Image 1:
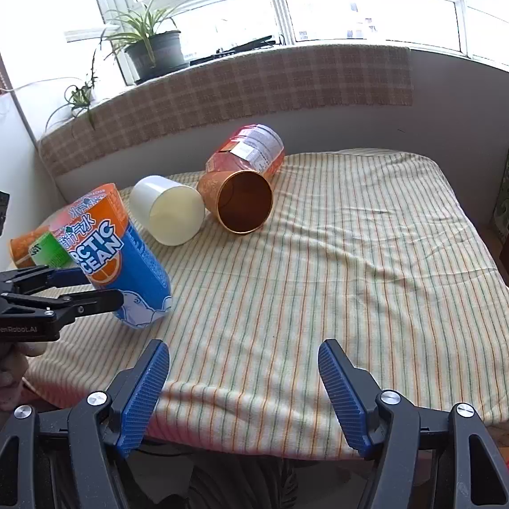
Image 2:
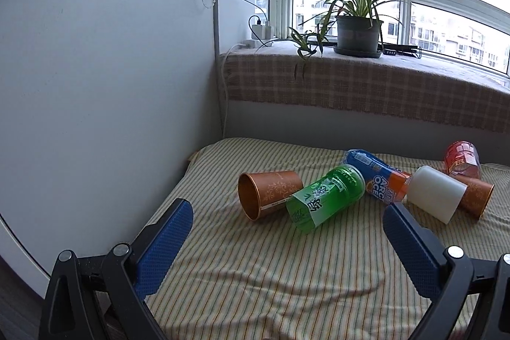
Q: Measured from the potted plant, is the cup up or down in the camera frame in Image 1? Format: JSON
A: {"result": "down"}
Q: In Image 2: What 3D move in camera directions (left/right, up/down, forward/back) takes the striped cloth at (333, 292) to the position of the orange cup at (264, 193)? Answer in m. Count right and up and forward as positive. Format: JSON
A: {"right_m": -0.083, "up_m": 0.105, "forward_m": 0.085}
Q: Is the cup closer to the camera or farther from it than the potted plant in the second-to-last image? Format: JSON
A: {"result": "closer"}
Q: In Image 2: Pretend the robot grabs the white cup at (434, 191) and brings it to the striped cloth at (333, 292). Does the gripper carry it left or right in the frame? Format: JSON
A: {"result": "left"}
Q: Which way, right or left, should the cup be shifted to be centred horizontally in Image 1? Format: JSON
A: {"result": "right"}
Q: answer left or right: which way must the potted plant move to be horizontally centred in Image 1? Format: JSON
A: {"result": "right"}
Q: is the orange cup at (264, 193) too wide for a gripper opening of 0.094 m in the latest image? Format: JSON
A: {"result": false}
